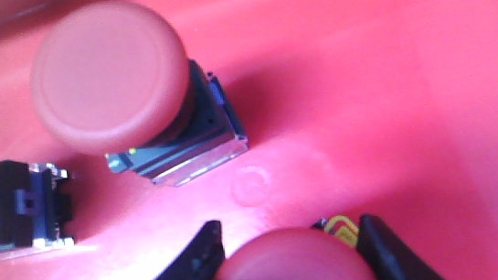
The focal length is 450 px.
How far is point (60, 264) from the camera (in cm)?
17.3
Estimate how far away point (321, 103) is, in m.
0.18
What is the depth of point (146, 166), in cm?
13.8
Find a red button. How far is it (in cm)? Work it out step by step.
Location: (111, 72)
Edges: (33, 102), (184, 52)
Apparent size = sqrt((184 - 33)^2 + (102 - 52)^2) = 159 px
Physical size: about 3.7 cm
Depth = focal length * physical size / apparent size = 450 * 3.7 / 159 = 10.5 cm
